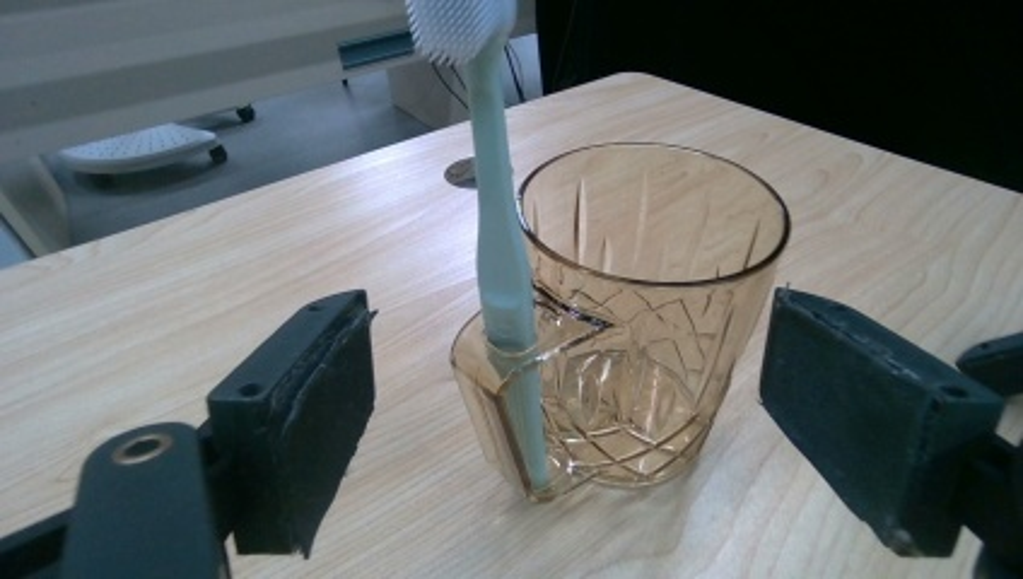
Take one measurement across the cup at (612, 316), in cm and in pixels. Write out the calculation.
Actual size ≈ 12.7 cm
Endpoints: (534, 499), (684, 148)
Size in pixels = √((684 - 534)² + (499 - 148)²) = 382 px
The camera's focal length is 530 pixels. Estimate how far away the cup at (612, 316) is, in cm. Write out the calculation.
Depth = focal length × actual size / size in pixels = 530 × 12.7 / 382 = 17.6 cm
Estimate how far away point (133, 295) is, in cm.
28.5
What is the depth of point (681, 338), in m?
0.135
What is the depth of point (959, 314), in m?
0.250
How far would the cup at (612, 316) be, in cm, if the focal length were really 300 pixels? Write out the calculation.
Depth = focal length × actual size / size in pixels = 300 × 12.7 / 382 = 10.0 cm
